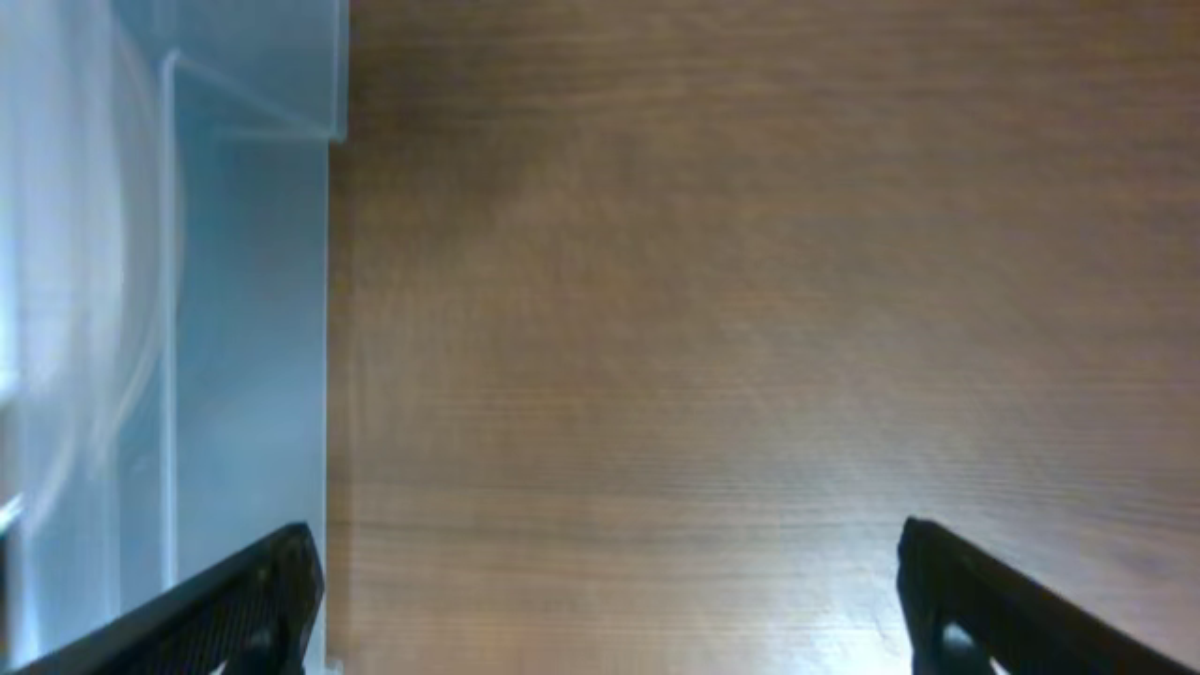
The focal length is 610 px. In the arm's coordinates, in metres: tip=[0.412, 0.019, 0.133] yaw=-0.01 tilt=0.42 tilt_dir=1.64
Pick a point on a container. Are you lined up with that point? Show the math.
Container: pixel (173, 104)
Spot straight below the gripper: (608, 424)
Gap right in the image ≈ -0.167 m
Gap up in the image ≈ 0.122 m
Image right, in the arm's axes = (cos(yaw), sin(yaw)) = (cos(-0.01), sin(-0.01)) = (1.000, -0.010)
Image up, in the arm's axes = (-sin(yaw), cos(yaw)) = (0.010, 1.000)
Move = gap right * image right + gap up * image up = -0.167 * (1.000, -0.010) + 0.122 * (0.010, 1.000) = (-0.166, 0.124) m
New position = tip + move = (0.412, 0.019) + (-0.166, 0.124) = (0.246, 0.143) m
Distance to move = sqrt((-0.166)^2 + 0.124^2) = 0.207 m
Lined up (within 0.02 m)? 0.207 >= 0.02, so no
